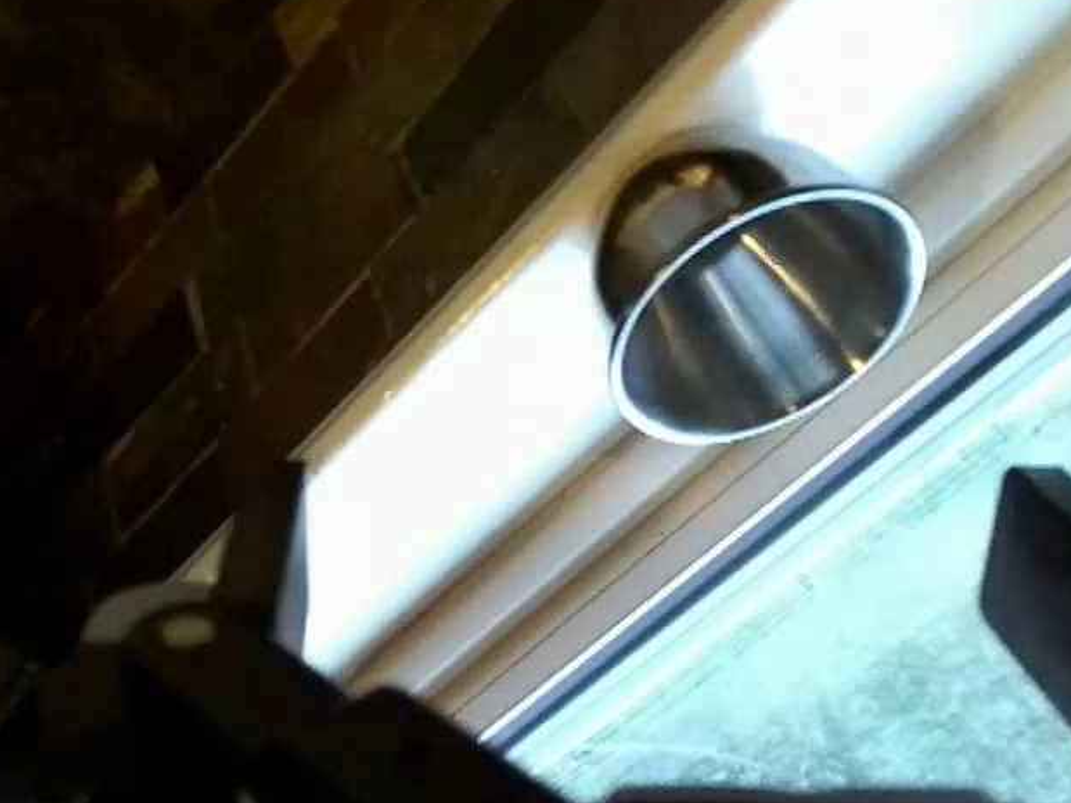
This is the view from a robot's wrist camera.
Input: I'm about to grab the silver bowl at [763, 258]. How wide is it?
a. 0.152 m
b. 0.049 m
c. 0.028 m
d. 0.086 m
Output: d.
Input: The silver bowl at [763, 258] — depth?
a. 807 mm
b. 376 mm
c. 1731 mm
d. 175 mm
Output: b.
